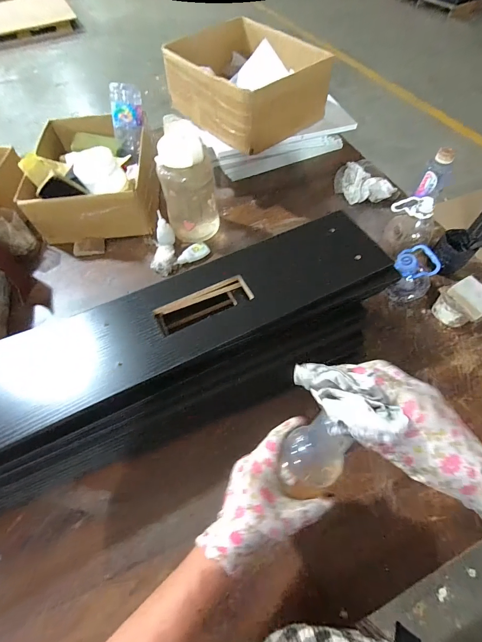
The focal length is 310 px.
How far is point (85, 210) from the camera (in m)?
0.658
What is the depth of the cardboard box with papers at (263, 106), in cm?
71.8
